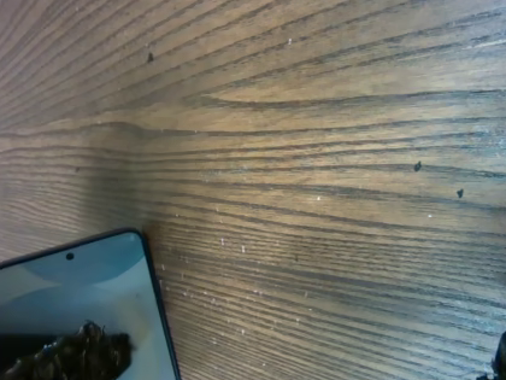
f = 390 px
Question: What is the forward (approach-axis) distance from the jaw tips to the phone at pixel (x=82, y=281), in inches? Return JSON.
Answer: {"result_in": 3.1}

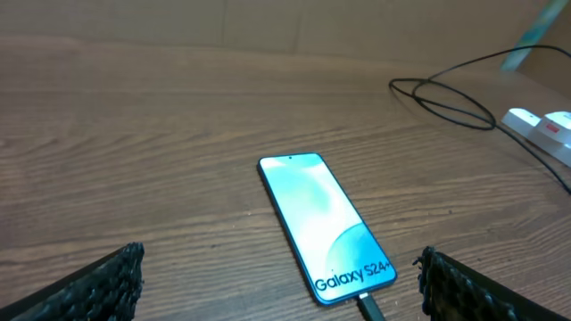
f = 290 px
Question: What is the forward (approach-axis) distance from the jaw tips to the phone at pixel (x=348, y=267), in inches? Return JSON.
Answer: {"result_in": 3.8}

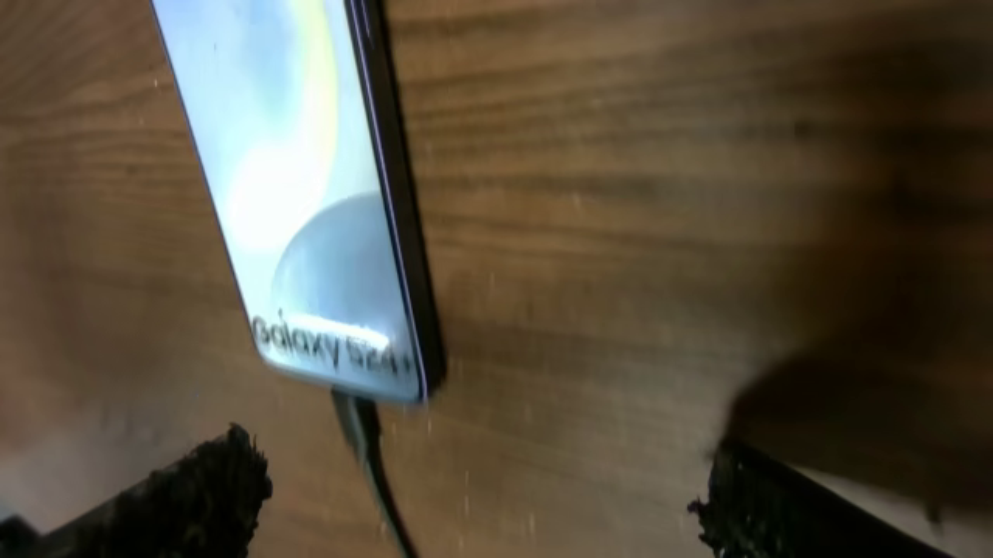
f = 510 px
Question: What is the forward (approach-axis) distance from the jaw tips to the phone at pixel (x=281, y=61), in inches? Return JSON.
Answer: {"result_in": 2.1}

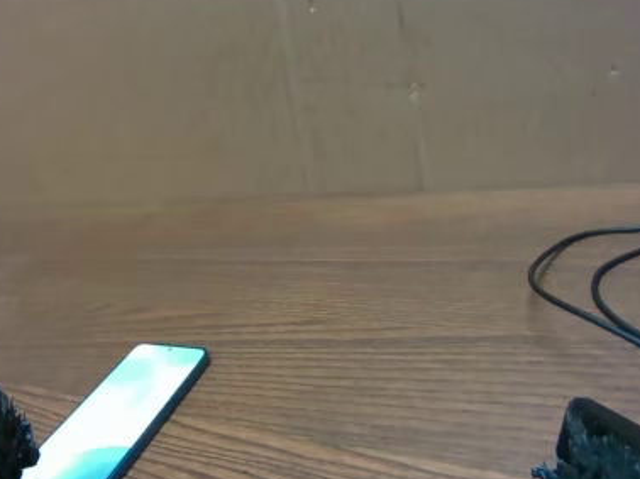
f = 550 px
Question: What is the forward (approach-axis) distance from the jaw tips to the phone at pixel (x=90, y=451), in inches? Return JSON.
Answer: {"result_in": 7.6}

